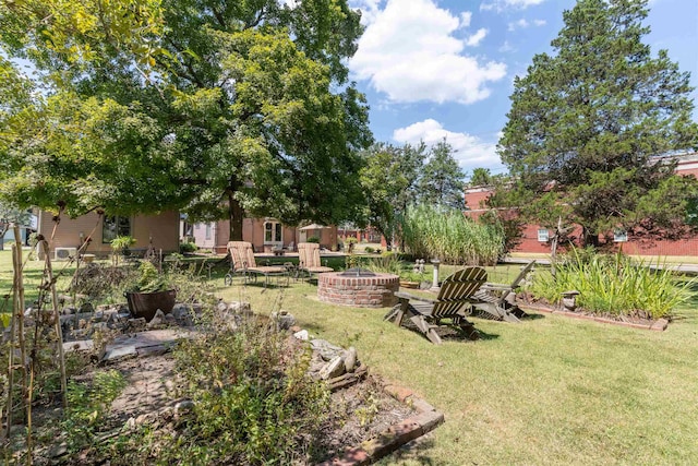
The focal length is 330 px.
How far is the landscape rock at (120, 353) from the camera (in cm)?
326.9
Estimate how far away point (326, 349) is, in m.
3.492
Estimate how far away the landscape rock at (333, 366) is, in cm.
294.5
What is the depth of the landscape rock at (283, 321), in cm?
439.1
